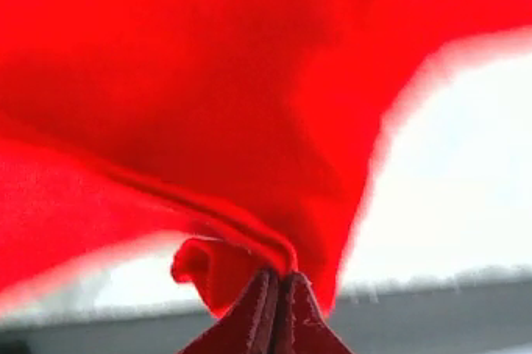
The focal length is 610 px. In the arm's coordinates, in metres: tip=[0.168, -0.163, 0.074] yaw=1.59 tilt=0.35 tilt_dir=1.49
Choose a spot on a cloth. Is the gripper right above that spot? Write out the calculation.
Cloth: pixel (89, 42)
Spot straight below the gripper: (221, 117)
Offset right in the image ≈ -0.030 m
Offset up in the image ≈ 0.028 m
Image right, in the arm's axes = (cos(yaw), sin(yaw)) = (cos(1.59), sin(1.59)) = (-0.019, 1.000)
Image up, in the arm's axes = (-sin(yaw), cos(yaw)) = (-1.000, -0.019)
Move = offset right * image right + offset up * image up = -0.030 * (-0.019, 1.000) + 0.028 * (-1.000, -0.019) = (-0.027, -0.031) m
New position = tip + move = (0.168, -0.163) + (-0.027, -0.031) = (0.141, -0.194) m
Length of the move = sqrt((-0.027)^2 + (-0.031)^2) = 0.041 m
Lined up (within 0.02 m)? 0.041 >= 0.02, so no
